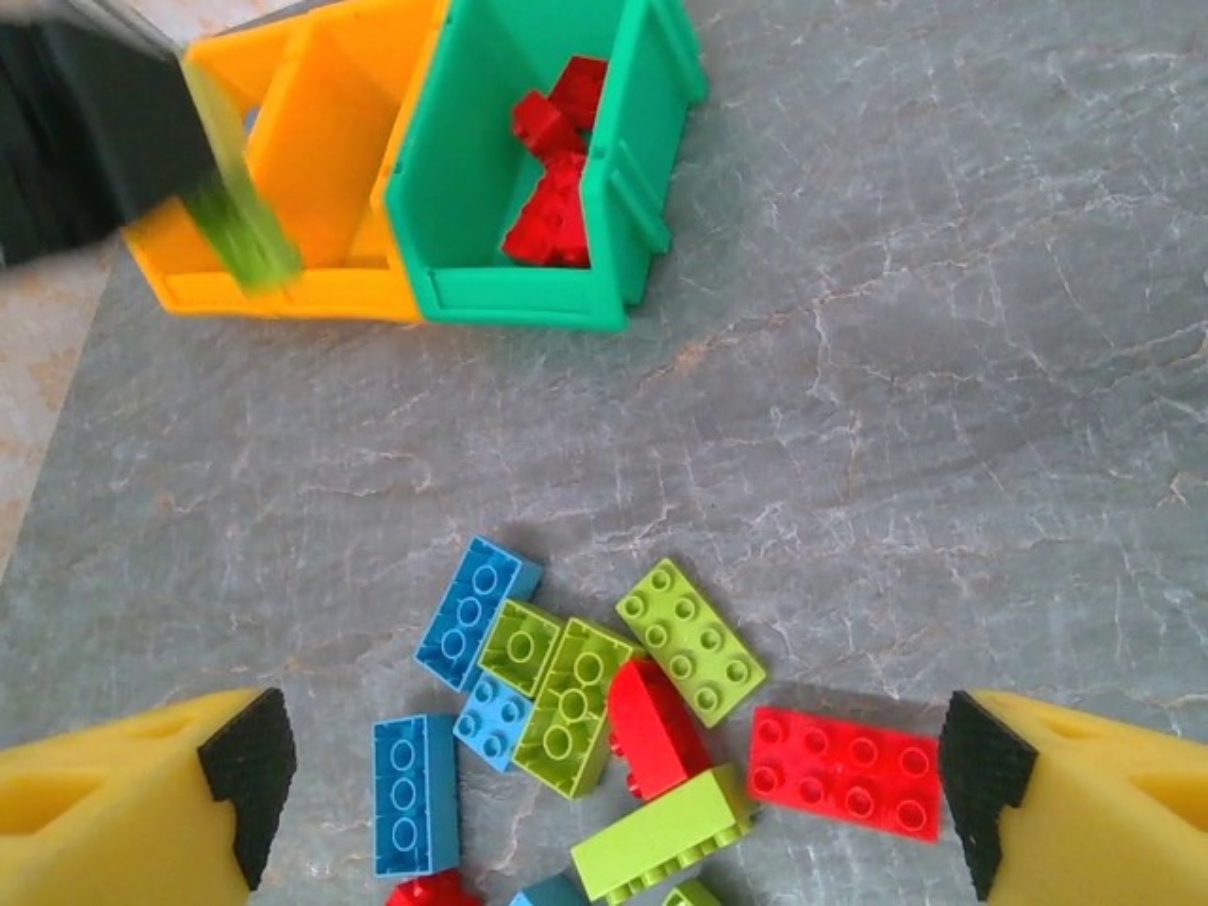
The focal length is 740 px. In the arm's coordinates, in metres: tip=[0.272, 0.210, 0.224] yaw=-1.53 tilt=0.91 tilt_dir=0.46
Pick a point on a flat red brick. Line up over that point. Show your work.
Flat red brick: at (844, 771)
Going straight down, the gripper lands at: (881, 718)
Offset right in the picture: about -0.012 m
Offset up in the picture: about -0.018 m
Picture right, in the arm's axes = (cos(yaw), sin(yaw)) = (cos(-1.53), sin(-1.53)) = (0.041, -0.999)
Picture up, in the arm's axes = (-sin(yaw), cos(yaw)) = (0.999, 0.041)
Move = offset right * picture right + offset up * picture up = -0.012 * (0.041, -0.999) + (-0.018) * (0.999, 0.041) = (-0.018, 0.011) m
Target = tip + move = (0.272, 0.210) + (-0.018, 0.011) = (0.254, 0.221) m
Distance to move = sqrt((-0.018)^2 + 0.011^2) = 0.021 m
Already lined up (within 0.02 m)? 0.021 >= 0.02, so no
